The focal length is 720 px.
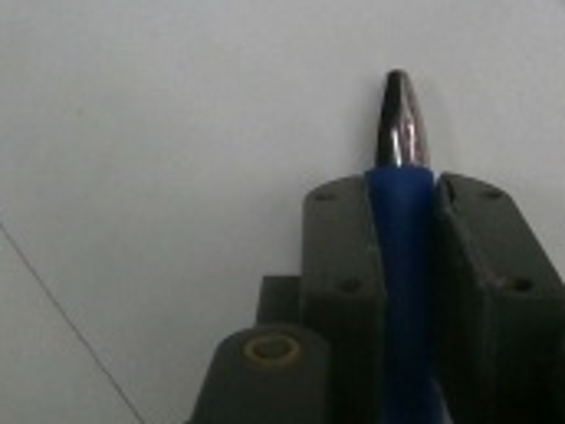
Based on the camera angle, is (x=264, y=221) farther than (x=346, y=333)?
Yes

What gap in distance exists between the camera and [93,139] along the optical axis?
121 millimetres

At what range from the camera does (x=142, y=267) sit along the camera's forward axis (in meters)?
0.116

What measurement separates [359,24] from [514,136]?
32mm

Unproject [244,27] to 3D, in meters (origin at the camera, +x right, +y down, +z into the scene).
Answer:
(-0.006, -0.031, 0.121)

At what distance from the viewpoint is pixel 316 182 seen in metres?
0.115

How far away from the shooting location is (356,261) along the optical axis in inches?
3.07

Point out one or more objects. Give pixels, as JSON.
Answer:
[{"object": "pen", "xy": [399, 346]}]

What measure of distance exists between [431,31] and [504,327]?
0.063 metres

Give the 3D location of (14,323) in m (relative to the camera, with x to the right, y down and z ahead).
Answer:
(-0.042, 0.018, 0.117)

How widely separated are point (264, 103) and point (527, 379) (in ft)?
0.214

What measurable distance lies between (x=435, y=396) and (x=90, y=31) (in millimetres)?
83

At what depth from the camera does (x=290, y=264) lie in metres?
0.113

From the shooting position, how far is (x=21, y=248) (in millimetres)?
119

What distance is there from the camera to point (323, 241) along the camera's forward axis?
8.3cm

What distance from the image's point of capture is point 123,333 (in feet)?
0.377

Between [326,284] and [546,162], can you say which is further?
[546,162]
